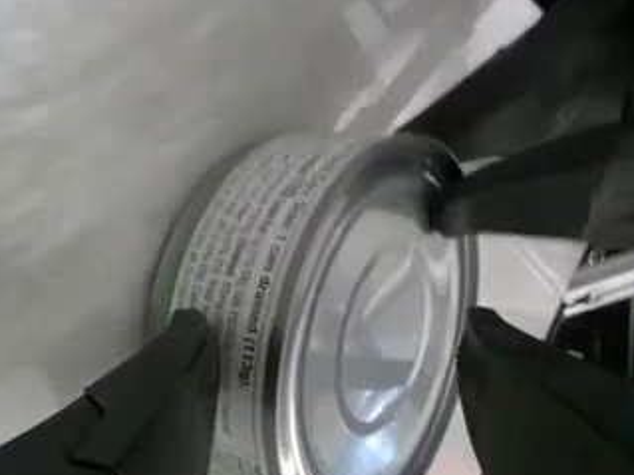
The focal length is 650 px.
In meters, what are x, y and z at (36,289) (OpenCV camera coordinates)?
(-0.047, 0.009, 0.105)

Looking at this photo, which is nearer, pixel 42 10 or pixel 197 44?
pixel 42 10

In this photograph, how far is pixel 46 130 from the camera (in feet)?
0.335

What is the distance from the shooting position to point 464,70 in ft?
0.785

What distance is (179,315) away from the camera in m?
0.105

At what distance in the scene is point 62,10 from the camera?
0.101 metres

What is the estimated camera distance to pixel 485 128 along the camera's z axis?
16.7 centimetres

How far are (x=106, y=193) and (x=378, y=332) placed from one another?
6.5 cm

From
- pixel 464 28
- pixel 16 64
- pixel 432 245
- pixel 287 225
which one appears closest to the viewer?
pixel 16 64

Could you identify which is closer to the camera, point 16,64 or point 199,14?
point 16,64

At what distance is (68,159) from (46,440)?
5.7 cm

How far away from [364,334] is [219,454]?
39mm

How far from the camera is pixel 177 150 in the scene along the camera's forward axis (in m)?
0.127

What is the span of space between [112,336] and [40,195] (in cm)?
3.2

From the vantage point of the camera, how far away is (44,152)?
0.102m

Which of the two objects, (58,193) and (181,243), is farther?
(181,243)

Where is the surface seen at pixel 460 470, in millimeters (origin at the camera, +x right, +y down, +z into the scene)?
(64, 105, 295)

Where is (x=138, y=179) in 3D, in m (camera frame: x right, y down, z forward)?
(-0.034, -0.011, 0.120)

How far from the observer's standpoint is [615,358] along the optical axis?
564mm

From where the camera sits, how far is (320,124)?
16.8 cm

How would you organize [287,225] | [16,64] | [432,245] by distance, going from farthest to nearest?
[432,245] → [287,225] → [16,64]

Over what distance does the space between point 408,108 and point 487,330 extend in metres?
0.123

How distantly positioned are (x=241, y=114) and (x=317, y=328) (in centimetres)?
5.1
